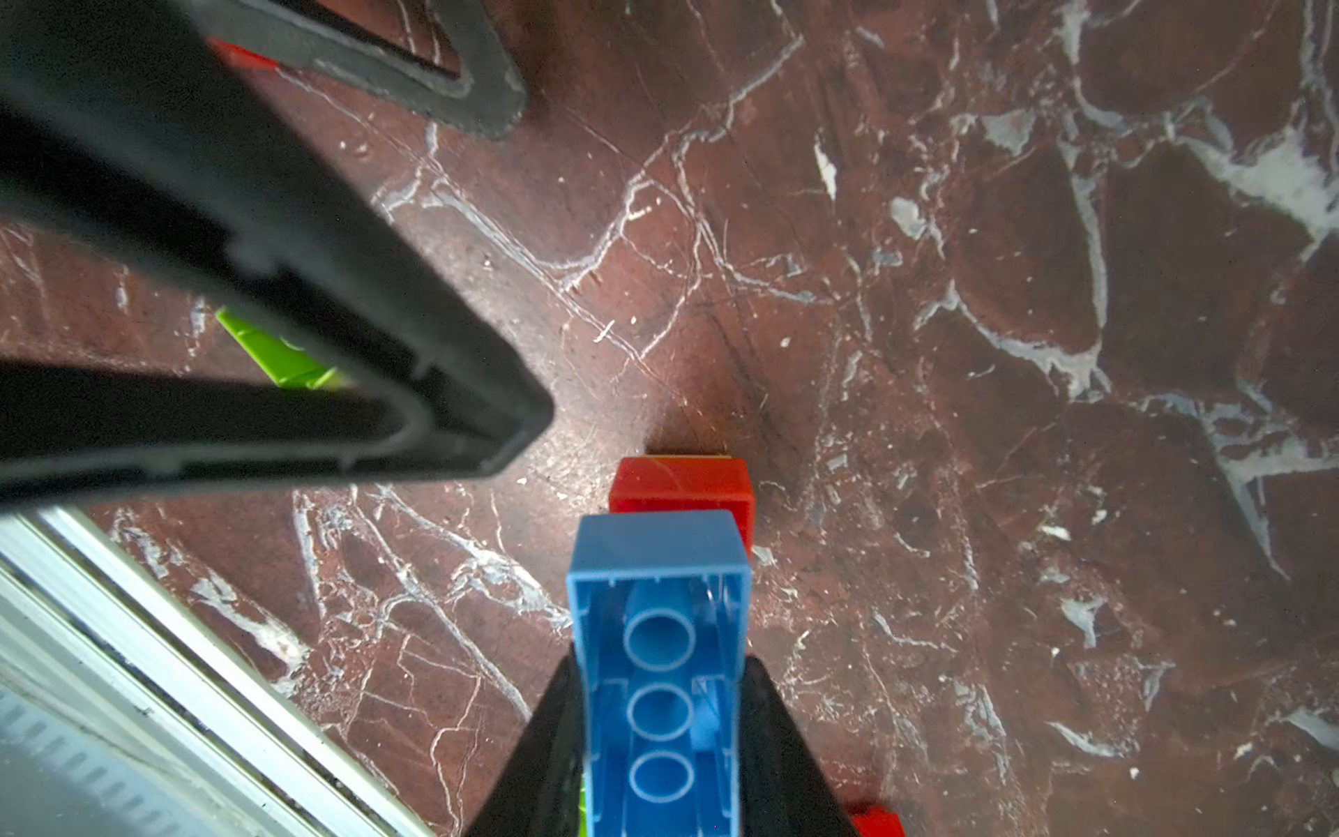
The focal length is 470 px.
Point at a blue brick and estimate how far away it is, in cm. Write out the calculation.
Location: (662, 577)
Edges: (581, 673), (741, 673)
Size in the image = 741 - 581 = 160 px
Real size ≈ 2.9 cm
Depth = focal length × real size / size in the image = 470 × 2.9 / 160 = 8.5 cm
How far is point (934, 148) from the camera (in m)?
0.133
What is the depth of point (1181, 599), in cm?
17.3
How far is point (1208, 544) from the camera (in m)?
0.165
